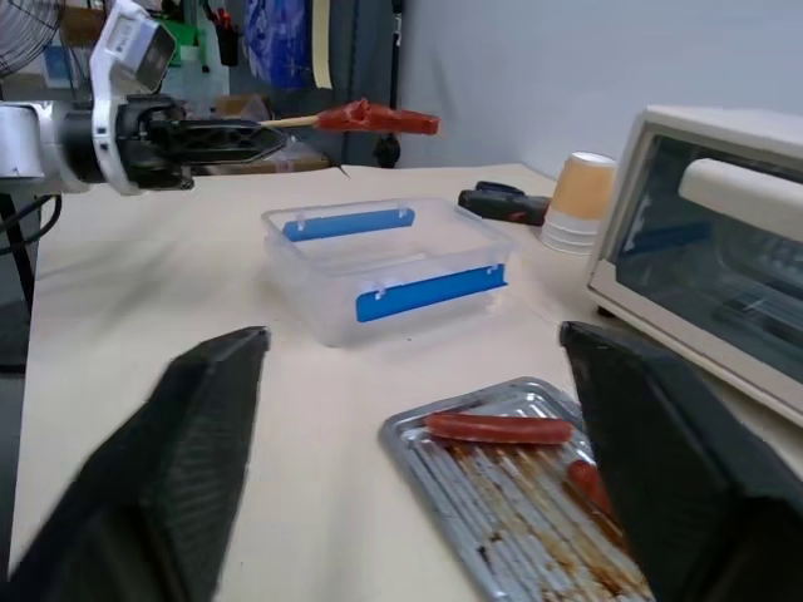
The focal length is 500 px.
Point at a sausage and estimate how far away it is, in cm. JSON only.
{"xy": [467, 427], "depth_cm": 30.6}
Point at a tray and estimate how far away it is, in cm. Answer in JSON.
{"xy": [528, 538], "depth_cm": 25.7}
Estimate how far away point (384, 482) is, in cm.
27.9
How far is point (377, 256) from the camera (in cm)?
52.5
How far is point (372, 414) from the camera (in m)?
0.326
